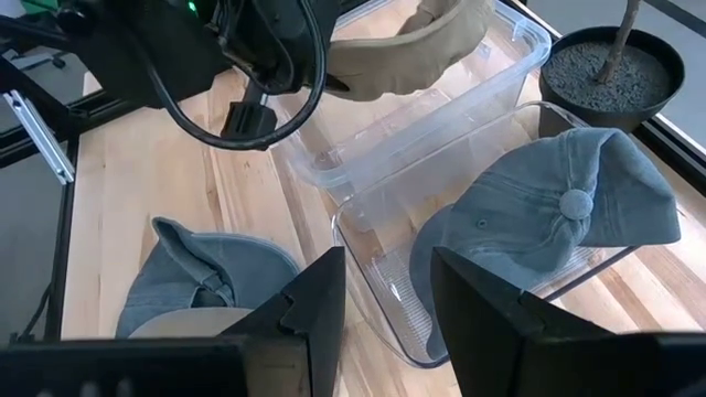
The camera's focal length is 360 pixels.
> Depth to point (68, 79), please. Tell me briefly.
Estimated at 2.422m.
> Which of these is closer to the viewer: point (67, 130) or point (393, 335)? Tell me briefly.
Point (393, 335), I think.
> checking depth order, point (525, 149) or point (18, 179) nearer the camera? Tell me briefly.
Point (525, 149) is closer.
